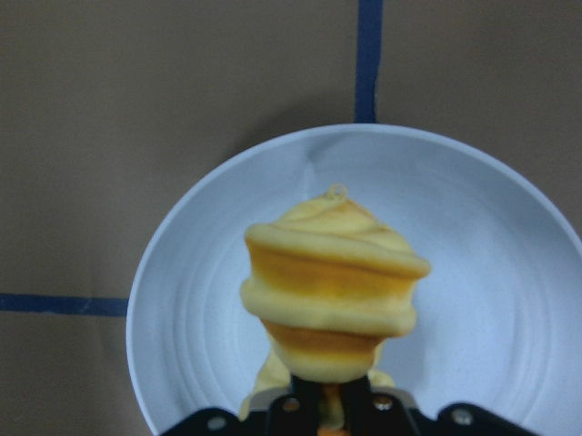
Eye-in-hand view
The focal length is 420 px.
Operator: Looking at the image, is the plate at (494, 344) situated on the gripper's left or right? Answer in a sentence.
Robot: Measured against the claw, the plate at (494, 344) lies right.
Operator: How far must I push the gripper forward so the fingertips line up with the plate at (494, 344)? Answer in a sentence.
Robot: The along-axis distance from the fingertips to the plate at (494, 344) works out to 3 cm.
